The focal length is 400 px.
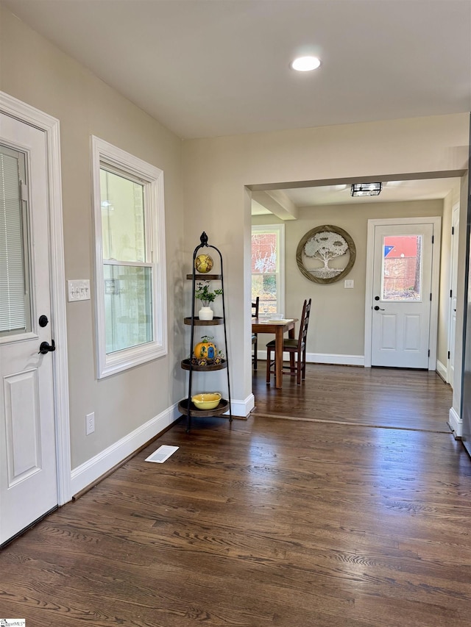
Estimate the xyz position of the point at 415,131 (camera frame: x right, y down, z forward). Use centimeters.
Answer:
(138, -139, 310)

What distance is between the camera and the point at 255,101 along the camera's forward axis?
282 centimetres

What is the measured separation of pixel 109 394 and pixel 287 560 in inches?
58.2

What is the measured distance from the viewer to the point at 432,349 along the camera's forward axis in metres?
5.76

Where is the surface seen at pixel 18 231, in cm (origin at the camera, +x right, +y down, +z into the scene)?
(-106, -40, 198)

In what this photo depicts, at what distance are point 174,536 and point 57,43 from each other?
8.49 ft

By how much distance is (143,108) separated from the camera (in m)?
2.94

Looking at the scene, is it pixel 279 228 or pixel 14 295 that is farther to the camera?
pixel 279 228

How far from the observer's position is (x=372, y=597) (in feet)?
5.23

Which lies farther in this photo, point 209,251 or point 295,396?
point 295,396

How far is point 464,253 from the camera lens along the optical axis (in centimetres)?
320

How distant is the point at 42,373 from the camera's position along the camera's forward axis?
2.11 meters

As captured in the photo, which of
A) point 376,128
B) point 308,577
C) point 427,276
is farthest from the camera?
point 427,276

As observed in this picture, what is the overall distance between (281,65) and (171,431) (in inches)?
108

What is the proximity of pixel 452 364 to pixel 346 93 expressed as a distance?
135 inches

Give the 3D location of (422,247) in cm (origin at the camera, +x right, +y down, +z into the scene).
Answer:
(263, -94, 572)

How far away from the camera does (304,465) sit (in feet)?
8.98

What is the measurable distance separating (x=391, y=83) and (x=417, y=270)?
3.70 m

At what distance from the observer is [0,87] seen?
1833mm

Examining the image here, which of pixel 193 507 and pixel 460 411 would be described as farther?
pixel 460 411

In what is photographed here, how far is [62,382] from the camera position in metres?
2.22

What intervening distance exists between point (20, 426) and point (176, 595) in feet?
3.51

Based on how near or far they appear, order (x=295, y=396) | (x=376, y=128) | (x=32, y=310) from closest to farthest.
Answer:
(x=32, y=310)
(x=376, y=128)
(x=295, y=396)
